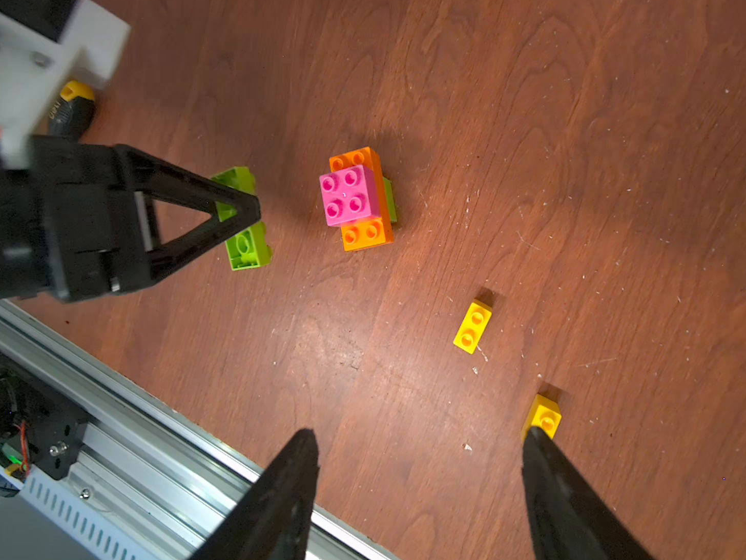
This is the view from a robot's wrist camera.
Operator: How far is the yellow brick located at (x=477, y=317) laterally from where the fingertips are? In meters, please. Roughly is fine.
Robot: right by 0.04 m
Operator: Tell me the sideways distance I'd have to cover to line up with the pink block located at (x=348, y=187). In meters, please. Roughly is fine.
Robot: left by 0.05 m
Operator: Along the approach axis only, how far from the fingertips to the yellow brick located at (x=477, y=317)? In meters, please. Roughly is fine.
Robot: about 0.13 m
Operator: How far forward until the jaws are level with the pink block located at (x=348, y=187)? In meters, please. Roughly is fine.
Robot: about 0.15 m
